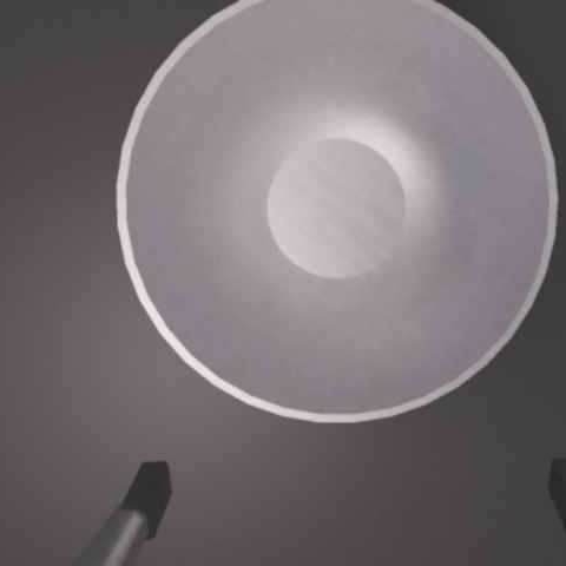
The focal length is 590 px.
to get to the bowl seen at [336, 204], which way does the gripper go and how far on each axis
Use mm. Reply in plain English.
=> To get to the bowl seen at [336, 204]: 9 mm to the left, 31 mm up and 149 mm forward.
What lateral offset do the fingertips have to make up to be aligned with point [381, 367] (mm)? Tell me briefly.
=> About 11 mm to the right, I think.
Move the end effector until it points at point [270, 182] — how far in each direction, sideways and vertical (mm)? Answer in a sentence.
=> Go 39 mm to the left and 41 mm up.
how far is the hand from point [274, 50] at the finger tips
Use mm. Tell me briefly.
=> Close to 169 mm.
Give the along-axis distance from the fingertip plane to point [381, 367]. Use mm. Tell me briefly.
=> 104 mm ahead.
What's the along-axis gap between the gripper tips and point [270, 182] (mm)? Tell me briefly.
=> 149 mm from the fingertips.
